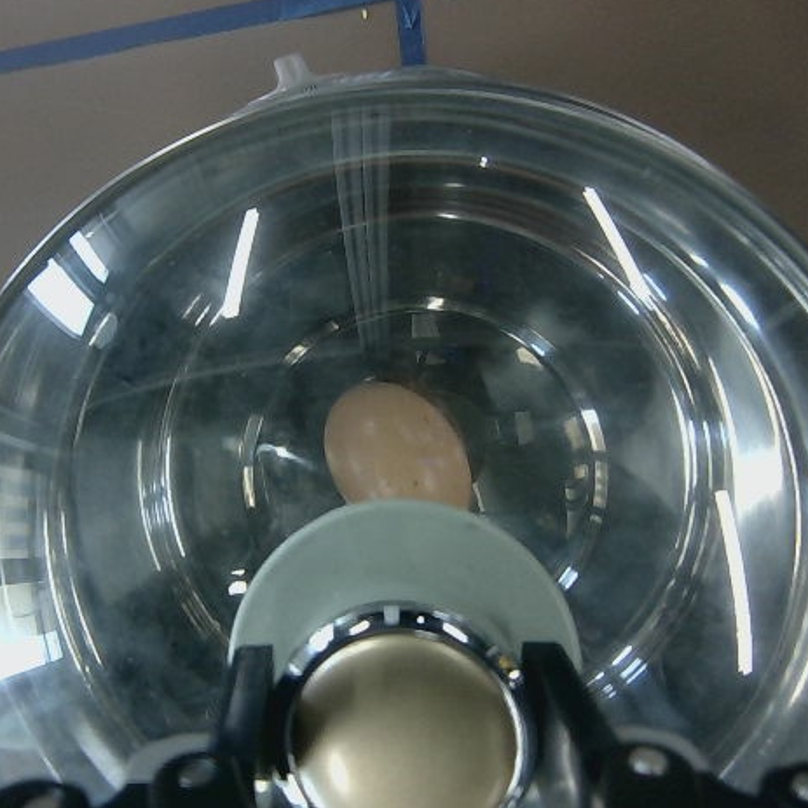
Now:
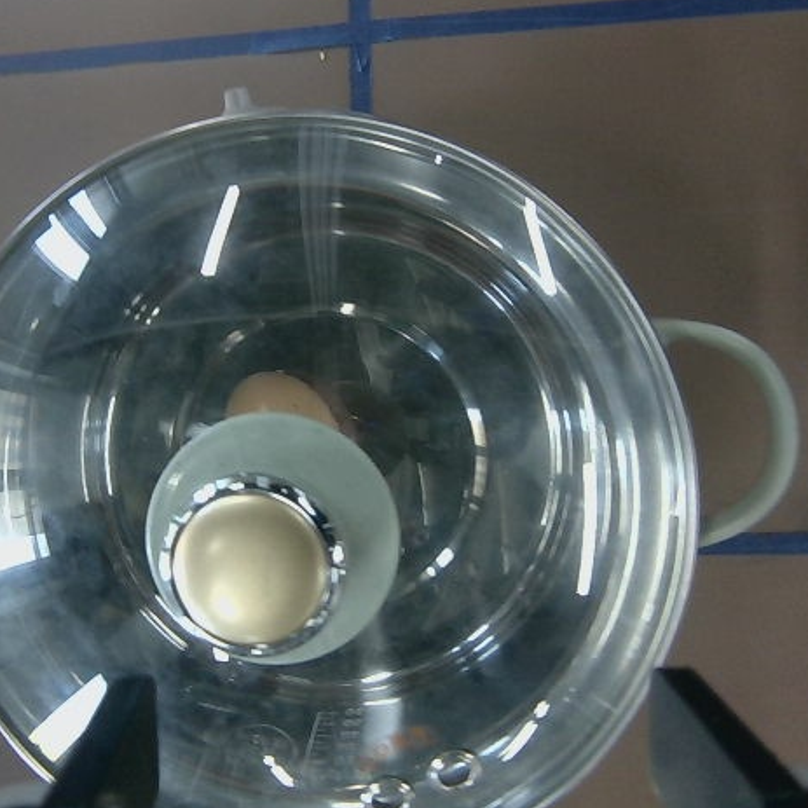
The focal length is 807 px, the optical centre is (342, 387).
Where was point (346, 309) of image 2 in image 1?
[428, 304]
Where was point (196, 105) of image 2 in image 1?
[227, 84]
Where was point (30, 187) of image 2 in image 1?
[48, 198]
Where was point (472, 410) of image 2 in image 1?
[586, 412]
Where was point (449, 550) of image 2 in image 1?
[572, 570]
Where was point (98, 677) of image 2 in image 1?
hidden
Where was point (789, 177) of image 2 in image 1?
out of view
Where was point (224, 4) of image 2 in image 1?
out of view
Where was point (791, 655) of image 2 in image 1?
out of view
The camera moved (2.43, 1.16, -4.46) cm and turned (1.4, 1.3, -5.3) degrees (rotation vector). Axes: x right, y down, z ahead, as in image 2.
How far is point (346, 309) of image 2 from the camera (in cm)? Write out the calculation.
Match in image 1: (428, 304)
Lens distortion: small
Without the rotation = (428, 304) rotated by (-1.4, -1.3, 5.3) degrees = (416, 331)
Parallax in x = 416 − 346 = 70 px
Pixels from centre = 416 − 342 = 74 px
Depth = (focal length × move right − pixels from centre × move ahead) / parallax = (807 × 2.43 − 74 × (-4.46)) / 70 = (1961.01 − (-330.04)) / 70 = 2291.05 / 70 = 32.7 cm
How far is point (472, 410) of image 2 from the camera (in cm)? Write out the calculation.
Match in image 1: (586, 412)
Lens distortion: small
Without the rotation = (586, 412) rotated by (-1.4, -1.3, 5.3) degrees = (562, 453)
Parallax in x = 562 − 472 = 90 px
Pixels from centre = 562 − 342 = 220 px
Depth = (focal length × move right − pixels from centre × move ahead) / parallax = (807 × 2.43 − 220 × (-4.46)) / 90 = (1961.01 − (-981.2)) / 90 = 2942.21 / 90 = 32.7 cm
